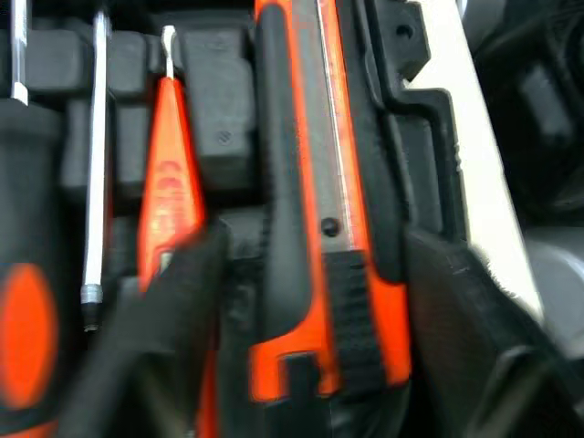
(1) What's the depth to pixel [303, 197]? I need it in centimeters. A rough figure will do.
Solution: Somewhere near 10 cm.
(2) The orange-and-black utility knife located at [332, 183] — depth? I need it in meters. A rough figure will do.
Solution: It's roughly 0.10 m from the lens.
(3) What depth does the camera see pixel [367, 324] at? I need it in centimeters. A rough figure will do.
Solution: Around 9 cm.
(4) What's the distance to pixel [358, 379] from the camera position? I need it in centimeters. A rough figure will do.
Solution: Roughly 8 cm from the viewpoint.
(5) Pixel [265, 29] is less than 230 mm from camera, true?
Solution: Yes.
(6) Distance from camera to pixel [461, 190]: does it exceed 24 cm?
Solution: No.
